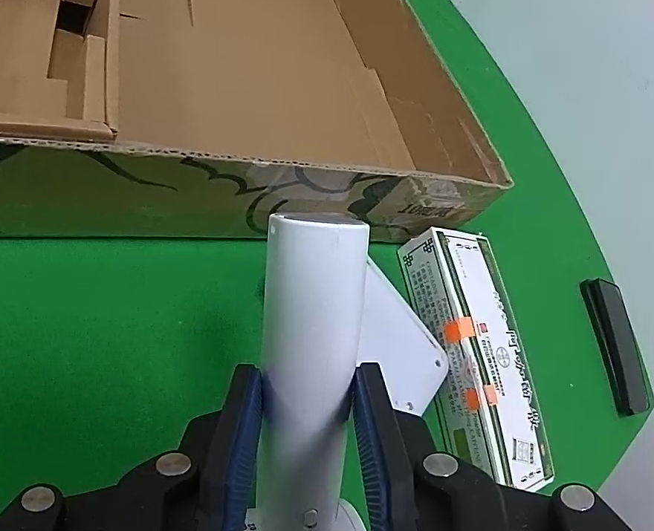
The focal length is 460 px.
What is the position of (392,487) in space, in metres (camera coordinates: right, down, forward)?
(0.012, 0.039, 0.074)

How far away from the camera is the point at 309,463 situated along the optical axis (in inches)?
4.57

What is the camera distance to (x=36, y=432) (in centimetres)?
16.1

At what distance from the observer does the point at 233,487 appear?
0.074 m

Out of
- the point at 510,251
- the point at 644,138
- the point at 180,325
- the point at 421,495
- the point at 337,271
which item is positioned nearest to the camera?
the point at 421,495

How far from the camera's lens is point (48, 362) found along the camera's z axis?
0.177 m

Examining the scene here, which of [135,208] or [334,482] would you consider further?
[135,208]

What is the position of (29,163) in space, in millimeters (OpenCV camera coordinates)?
(-114, -39, 145)

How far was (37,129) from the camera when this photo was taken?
0.140 m

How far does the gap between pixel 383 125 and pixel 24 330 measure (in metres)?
0.332

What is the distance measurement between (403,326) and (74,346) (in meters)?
0.187

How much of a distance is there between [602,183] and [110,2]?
73.6 cm

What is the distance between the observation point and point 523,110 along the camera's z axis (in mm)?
742

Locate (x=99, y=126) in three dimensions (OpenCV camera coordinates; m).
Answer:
(-0.088, -0.054, 0.157)

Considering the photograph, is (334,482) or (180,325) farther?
(180,325)

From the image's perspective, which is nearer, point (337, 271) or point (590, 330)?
point (337, 271)

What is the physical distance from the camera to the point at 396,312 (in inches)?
11.02

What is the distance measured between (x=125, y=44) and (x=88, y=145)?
0.576ft

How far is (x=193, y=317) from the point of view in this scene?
0.754ft

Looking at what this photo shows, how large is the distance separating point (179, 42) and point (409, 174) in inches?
8.07

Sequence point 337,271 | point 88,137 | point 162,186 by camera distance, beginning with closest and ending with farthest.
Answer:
1. point 337,271
2. point 88,137
3. point 162,186

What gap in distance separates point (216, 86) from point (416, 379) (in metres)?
0.242

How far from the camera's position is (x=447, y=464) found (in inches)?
3.11
